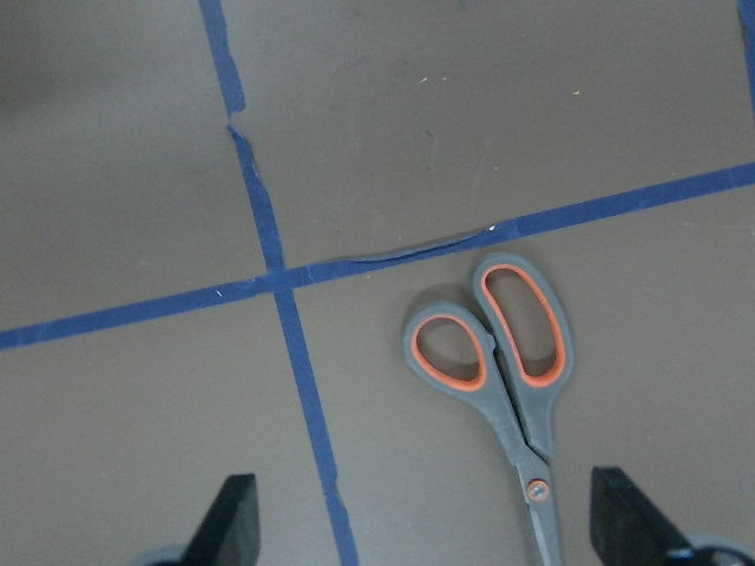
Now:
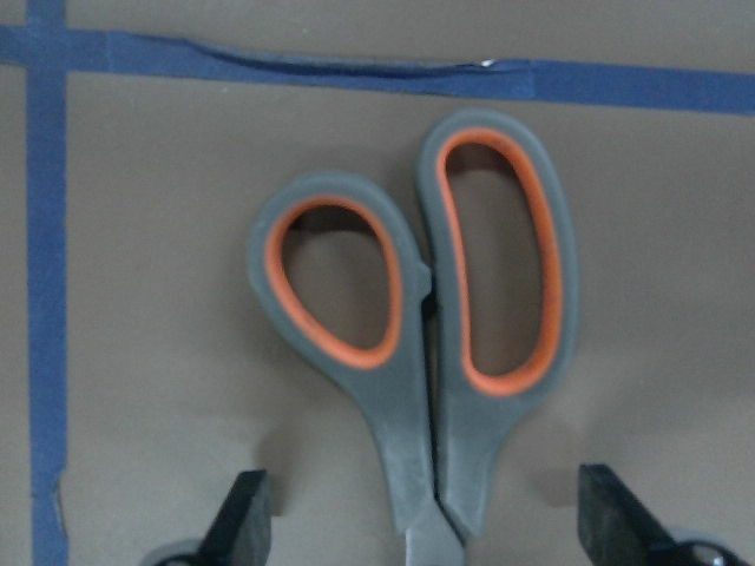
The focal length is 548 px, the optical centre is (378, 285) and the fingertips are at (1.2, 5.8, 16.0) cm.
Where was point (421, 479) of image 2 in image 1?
[516, 436]
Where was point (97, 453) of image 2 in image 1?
[351, 465]
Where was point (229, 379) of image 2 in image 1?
[405, 412]
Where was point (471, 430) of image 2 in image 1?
[534, 407]
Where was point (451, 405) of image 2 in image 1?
[520, 397]
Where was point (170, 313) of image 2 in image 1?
[369, 388]
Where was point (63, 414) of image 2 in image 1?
[330, 450]
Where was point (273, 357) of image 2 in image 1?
[424, 396]
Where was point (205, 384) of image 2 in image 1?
[394, 417]
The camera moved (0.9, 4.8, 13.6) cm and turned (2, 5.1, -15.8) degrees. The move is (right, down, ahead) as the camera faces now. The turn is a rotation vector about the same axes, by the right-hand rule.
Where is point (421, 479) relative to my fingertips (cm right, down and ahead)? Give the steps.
In image 1: (516, 436)
Lens distortion: small
Without the rotation = (516, 436) rotated by (-2, -5.1, 15.8) degrees = (419, 479)
Shift in x = 419 - 421 = -2 px, too small to triangulate
Estimated depth ~ 14.2 cm
Right of the camera = (x - centre x) * depth / focal length = (421 - 378) * 14.2 / 548 = 1.1 cm
Down from the camera = (y - centre y) * depth / focal length = (479 - 285) * 14.2 / 548 = 5.0 cm
From the fingertips = (right, down, depth) - fingertips = (1.1, 5.0, 14.2) - (1.2, 5.8, 16.0) = (-0.1, -0.8, -1.8) cm
Between the fingers? yes
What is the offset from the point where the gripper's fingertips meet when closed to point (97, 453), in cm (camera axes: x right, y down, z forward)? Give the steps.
In image 1: (351, 465)
Lens distortion: small
Without the rotation = (351, 465) rotated by (-2, -5.1, 15.8) degrees = (250, 467)
Shift in x = 250 - 97 = 153 px
Pixels from centre = 250 - 378 = -128 px
Depth = (focal length * move right - pixels from centre * move ahead) / shift = (548 * 0.9 - (-128) * 13.6) / 153 = (493.2 - (-1740.8)) / 153 = 2234 / 153 = 14.6 cm
Right of the camera = (x - centre x) * depth / focal length = (97 - 378) * 14.6 / 548 = -7.5 cm
Down from the camera = (y - centre y) * depth / focal length = (453 - 285) * 14.6 / 548 = 4.5 cm
From the fingertips = (right, down, depth) - fingertips = (-7.5, 4.5, 14.6) - (1.2, 5.8, 16.0) = (-8.7, -1.3, -1.4) cm
Between the fingers? no
